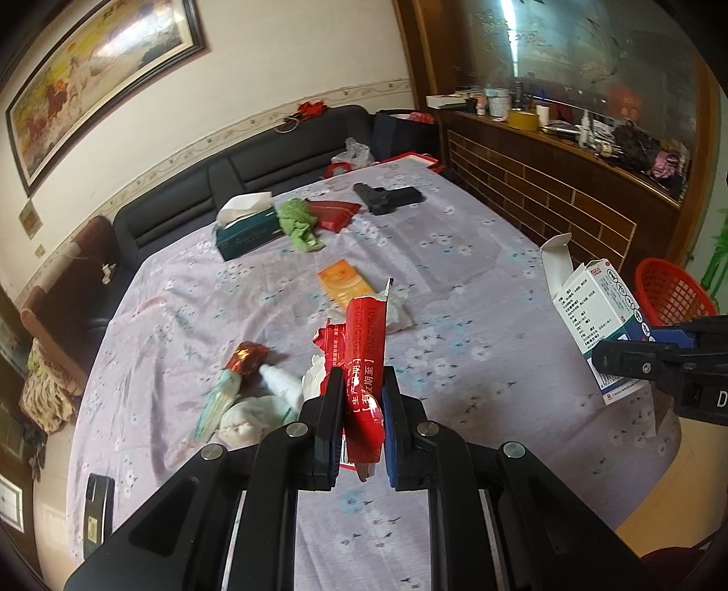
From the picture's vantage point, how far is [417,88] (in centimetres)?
117.9

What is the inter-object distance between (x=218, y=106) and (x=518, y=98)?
158.9cm

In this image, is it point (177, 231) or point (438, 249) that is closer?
point (438, 249)

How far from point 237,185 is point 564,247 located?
5.121 feet

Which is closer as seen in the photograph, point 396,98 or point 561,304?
point 561,304

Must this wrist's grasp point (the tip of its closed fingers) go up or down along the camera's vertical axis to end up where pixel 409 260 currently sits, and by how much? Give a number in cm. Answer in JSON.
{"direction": "up", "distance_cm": 9.6}

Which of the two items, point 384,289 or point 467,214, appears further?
point 467,214

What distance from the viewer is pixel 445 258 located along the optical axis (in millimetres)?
399

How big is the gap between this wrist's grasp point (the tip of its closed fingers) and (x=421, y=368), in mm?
170

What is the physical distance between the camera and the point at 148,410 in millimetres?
292

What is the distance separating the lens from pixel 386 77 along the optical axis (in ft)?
4.382

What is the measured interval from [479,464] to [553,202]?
85.8 cm

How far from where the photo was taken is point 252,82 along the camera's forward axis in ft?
3.871

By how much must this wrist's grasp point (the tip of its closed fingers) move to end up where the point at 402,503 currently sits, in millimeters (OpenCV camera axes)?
(34, 135, 60)

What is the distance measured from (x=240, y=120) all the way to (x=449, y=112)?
1193mm

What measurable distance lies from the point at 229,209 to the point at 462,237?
0.457 metres

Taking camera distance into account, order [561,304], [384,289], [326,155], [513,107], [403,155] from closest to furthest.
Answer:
[561,304], [384,289], [513,107], [403,155], [326,155]

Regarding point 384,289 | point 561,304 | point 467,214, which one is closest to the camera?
point 561,304

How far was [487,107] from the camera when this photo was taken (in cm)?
78.6

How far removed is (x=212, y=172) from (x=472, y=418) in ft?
5.366

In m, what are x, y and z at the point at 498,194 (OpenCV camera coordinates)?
(0.501, -0.397, 0.890)

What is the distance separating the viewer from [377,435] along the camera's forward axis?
0.314 feet

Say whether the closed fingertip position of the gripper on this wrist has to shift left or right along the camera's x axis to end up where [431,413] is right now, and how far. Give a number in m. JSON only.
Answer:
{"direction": "right", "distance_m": 0.066}

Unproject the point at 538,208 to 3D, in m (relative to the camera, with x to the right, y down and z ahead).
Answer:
(0.554, -0.295, 0.720)

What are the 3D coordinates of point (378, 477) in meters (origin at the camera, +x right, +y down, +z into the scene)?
(0.014, 0.154, 0.212)

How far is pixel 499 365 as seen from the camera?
0.263 metres

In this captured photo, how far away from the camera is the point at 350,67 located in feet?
4.117
